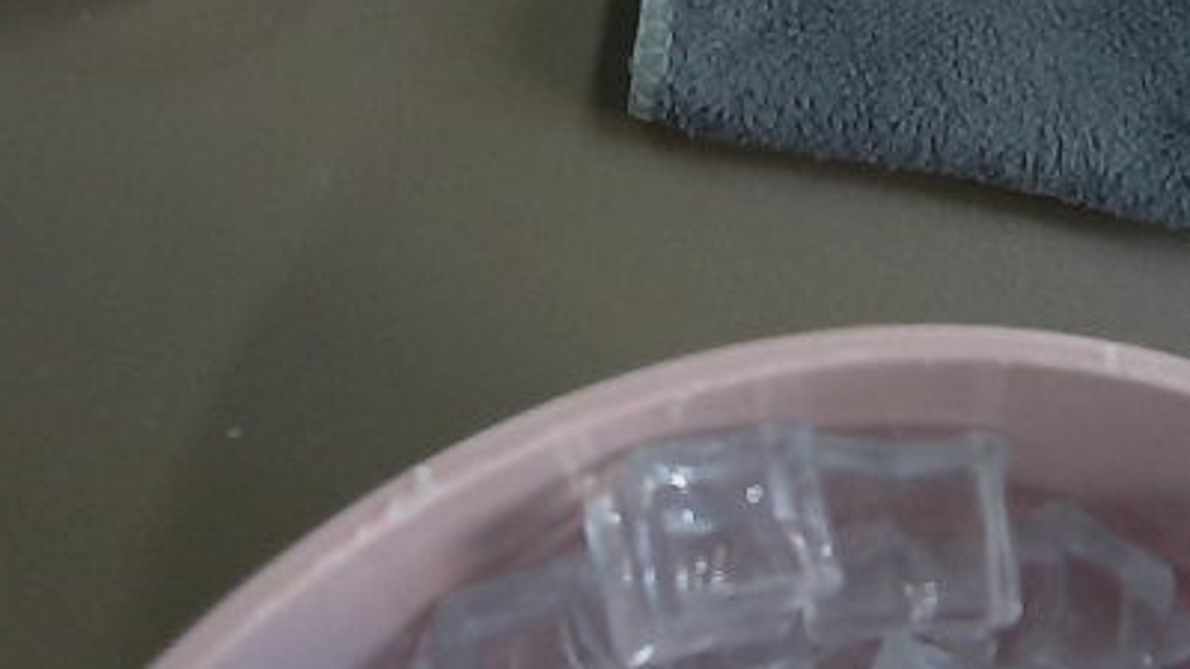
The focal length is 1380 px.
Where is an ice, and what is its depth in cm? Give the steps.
Position in the image: (706, 527)
Edges: (594, 564), (825, 520)
Apparent size = sqrt((825 - 594)**2 + (564 - 520)**2) = 235 px
Real size ~ 2.6 cm
Depth = focal length * real size / apparent size = 1380 * 2.6 / 235 = 15.3 cm
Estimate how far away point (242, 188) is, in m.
0.22
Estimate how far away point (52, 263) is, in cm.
21.7
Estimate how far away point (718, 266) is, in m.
0.23
